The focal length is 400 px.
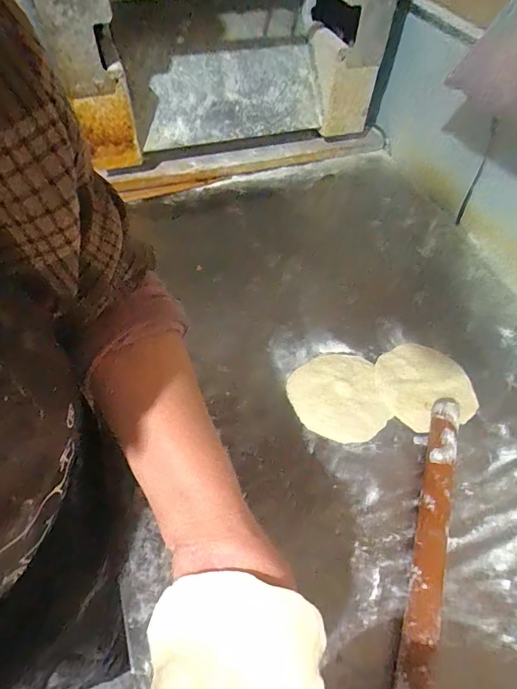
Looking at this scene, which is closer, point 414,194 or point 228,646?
point 228,646

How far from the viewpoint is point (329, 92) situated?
2.218 ft

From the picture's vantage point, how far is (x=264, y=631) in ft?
0.788

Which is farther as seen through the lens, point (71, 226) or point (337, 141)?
point (337, 141)

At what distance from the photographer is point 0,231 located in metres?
0.171

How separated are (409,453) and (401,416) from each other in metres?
0.042

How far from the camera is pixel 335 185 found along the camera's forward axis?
2.340ft

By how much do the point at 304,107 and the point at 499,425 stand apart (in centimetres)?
58.0

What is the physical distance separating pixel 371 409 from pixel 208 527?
25.7 cm

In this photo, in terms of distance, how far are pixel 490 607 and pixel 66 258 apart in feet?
1.397

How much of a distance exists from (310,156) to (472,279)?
36.4cm

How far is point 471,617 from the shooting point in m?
0.340

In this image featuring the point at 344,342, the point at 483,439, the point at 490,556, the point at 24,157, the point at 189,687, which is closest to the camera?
the point at 24,157

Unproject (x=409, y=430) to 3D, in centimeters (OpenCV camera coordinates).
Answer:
(16.7, 9.6, 44.2)

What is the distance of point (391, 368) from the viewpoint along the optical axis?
1.593 feet

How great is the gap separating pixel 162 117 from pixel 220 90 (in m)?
0.107

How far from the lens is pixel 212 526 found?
25.7 centimetres

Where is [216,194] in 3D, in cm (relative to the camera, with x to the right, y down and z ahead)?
(-7.2, -25.9, 68.8)

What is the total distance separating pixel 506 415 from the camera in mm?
455

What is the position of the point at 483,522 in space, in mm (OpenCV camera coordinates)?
(218, 173, 387)

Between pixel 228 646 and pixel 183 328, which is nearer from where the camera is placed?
pixel 228 646

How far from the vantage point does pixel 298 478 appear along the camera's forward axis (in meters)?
0.408

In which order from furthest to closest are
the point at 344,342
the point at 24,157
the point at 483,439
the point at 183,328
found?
the point at 344,342
the point at 483,439
the point at 183,328
the point at 24,157
